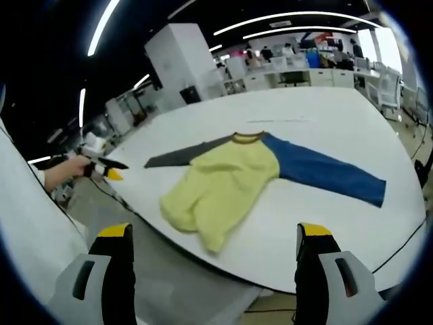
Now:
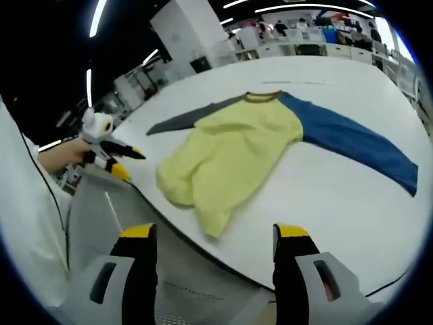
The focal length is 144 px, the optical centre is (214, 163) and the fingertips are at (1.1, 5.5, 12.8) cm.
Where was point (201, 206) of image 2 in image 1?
[203, 231]
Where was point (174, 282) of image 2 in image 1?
[182, 292]
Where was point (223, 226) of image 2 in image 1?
[221, 244]
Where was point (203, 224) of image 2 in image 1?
[206, 244]
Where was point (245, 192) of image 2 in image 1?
[236, 220]
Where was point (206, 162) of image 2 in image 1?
[203, 197]
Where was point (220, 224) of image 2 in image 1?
[219, 243]
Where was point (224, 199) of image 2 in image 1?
[220, 225]
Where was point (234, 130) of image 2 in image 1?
[224, 170]
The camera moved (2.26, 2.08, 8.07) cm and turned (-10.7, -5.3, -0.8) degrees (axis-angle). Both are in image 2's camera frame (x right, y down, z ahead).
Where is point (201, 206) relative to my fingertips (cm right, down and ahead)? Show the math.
Same point in image 1: (203, 231)
Lens distortion: small
Without the rotation = (203, 231) rotated by (10.7, 5.3, 0.8) degrees = (216, 200)
Shift in x = 216 - 201 = 15 px
Pixels from centre = 216 - 214 = 2 px
Depth = (focal length × move right - pixels from centre × move ahead) / shift = (144 × 2.26 - 2 × 8.07) / 15 = (325.44 - 16.14) / 15 = 309.3 / 15 = 20.6 cm
Right of the camera ≈ -1.9 cm
Down from the camera ≈ 6.4 cm
From the fingertips = (right, down, depth) - fingertips = (-1.9, 6.4, 20.6) - (1.1, 5.5, 12.8) = (-3.0, 0.9, 7.8) cm
Would closing now pinch that exact spot? no
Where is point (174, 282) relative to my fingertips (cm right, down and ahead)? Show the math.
Same point in image 1: (182, 292)
Lens distortion: too large to triangulate
Depth ≈ 15.8 cm
Right of the camera ≈ -6.0 cm
Down from the camera ≈ 18.3 cm
From the fingertips = (right, down, depth) - fingertips = (-6.0, 18.3, 15.8) - (1.1, 5.5, 12.8) = (-7.1, 12.8, 3.0) cm
Would closing now pinch that exact spot? no
